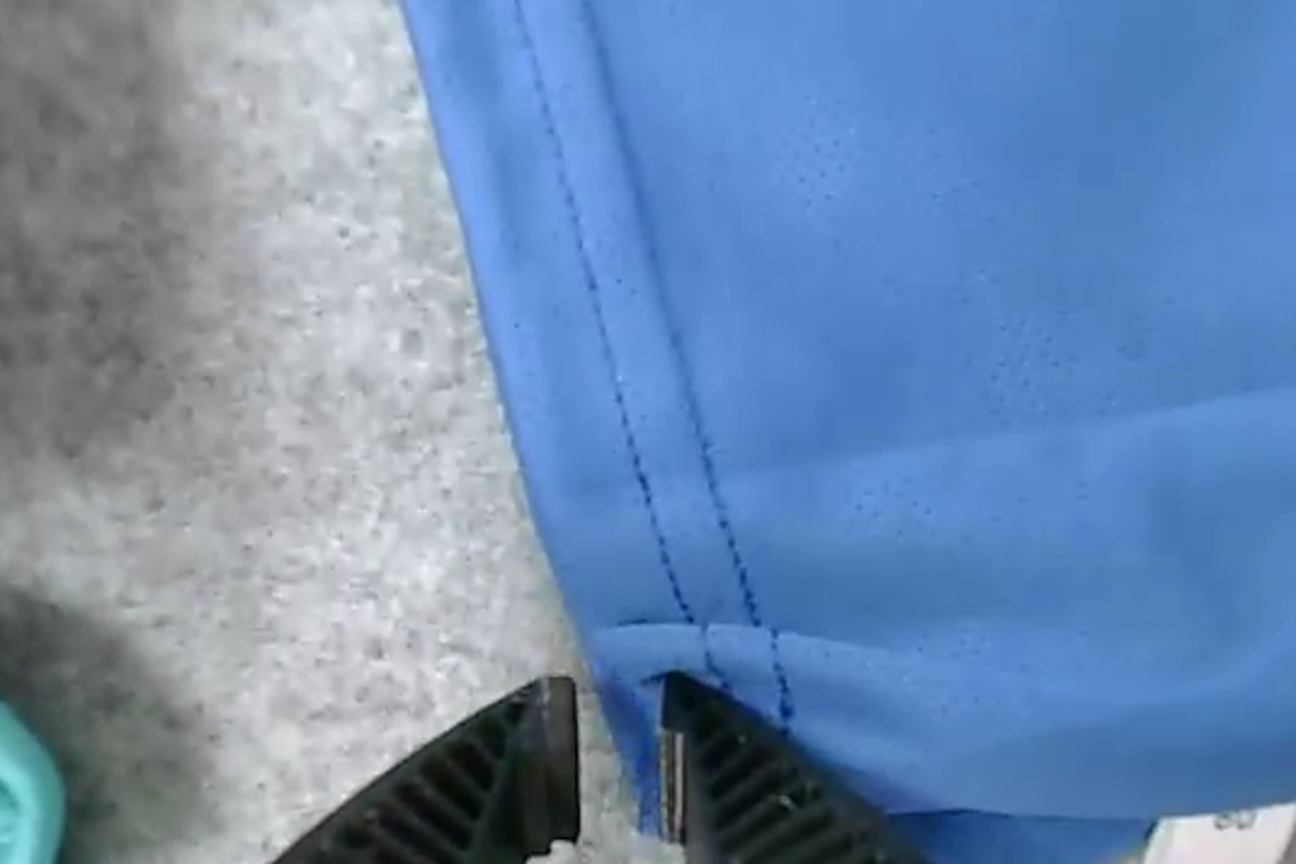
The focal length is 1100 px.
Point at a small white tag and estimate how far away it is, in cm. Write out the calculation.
Location: (1221, 840)
Edges: (1143, 858), (1290, 841)
Size in the image = √((1290 − 1143)² + (858 − 841)²) = 148 px
Real size ≈ 1.7 cm
Distance from the camera = focal length × real size ÷ size in the image = 1100 × 1.7 ÷ 148 = 12.6 cm
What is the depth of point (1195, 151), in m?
0.116
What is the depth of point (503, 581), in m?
0.129
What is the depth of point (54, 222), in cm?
12.5
